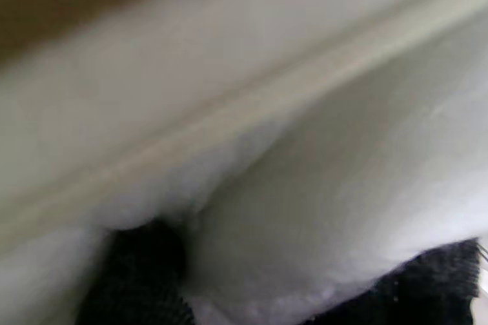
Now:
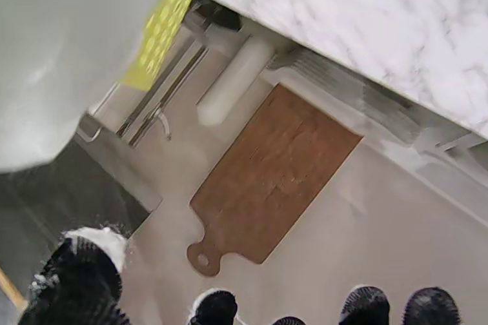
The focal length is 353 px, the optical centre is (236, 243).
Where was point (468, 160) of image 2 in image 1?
out of view
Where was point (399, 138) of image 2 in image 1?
out of view
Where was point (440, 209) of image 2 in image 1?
out of view
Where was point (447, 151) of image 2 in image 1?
out of view
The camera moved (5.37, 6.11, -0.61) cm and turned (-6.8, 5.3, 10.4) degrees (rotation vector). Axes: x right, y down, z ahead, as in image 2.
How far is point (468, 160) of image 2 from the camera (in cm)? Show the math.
Same point in image 1: out of view, so can't triangulate
Depth ≈ 44.4 cm
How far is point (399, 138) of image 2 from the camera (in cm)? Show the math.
Same point in image 1: out of view, so can't triangulate
Depth ≈ 46.9 cm
